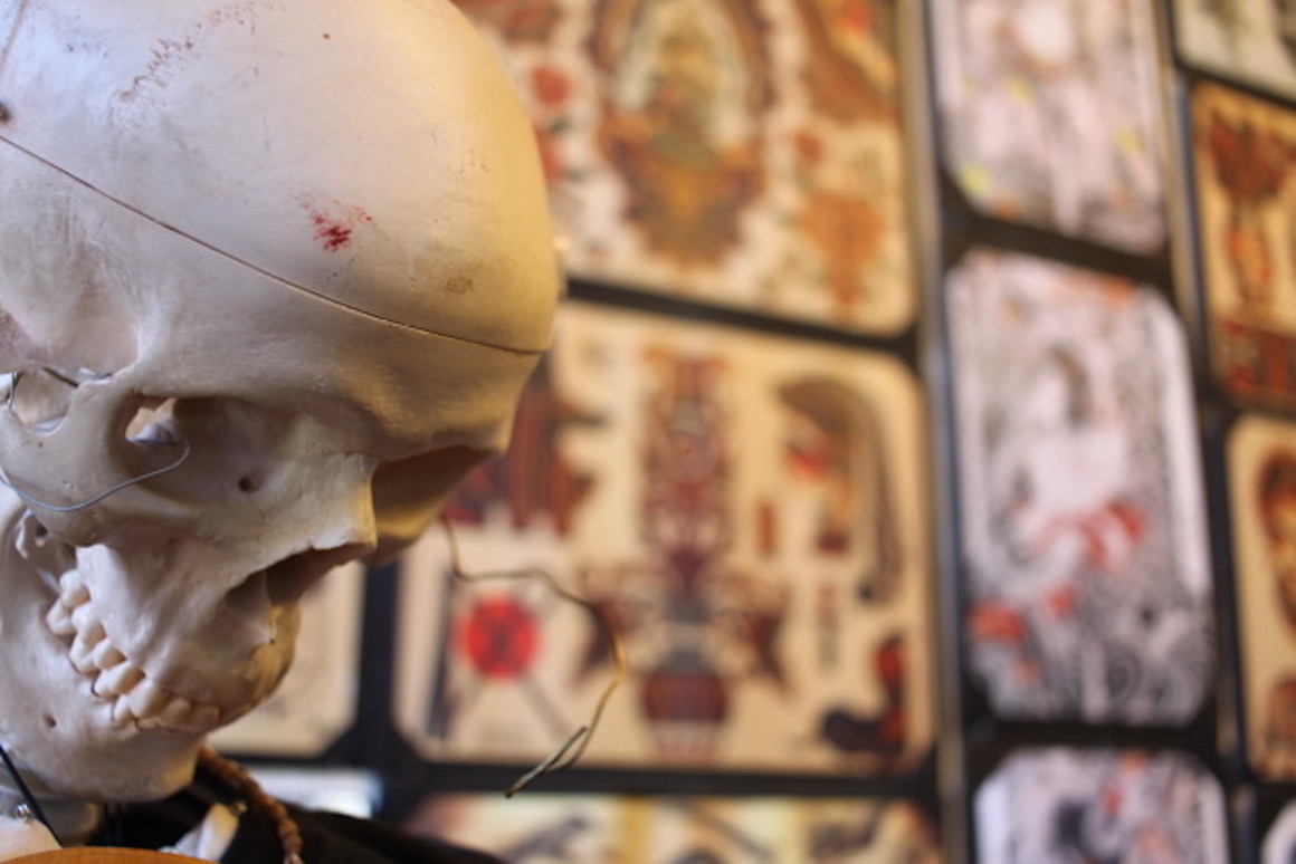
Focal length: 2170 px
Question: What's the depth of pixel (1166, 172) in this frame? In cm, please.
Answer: Approximately 193.0 cm

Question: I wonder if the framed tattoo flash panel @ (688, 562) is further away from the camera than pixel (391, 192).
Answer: Yes

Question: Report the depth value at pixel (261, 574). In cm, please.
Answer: Approximately 72.6 cm

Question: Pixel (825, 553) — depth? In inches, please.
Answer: Approximately 62.8 in

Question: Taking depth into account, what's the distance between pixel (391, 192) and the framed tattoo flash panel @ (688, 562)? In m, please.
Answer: Approximately 0.854 m

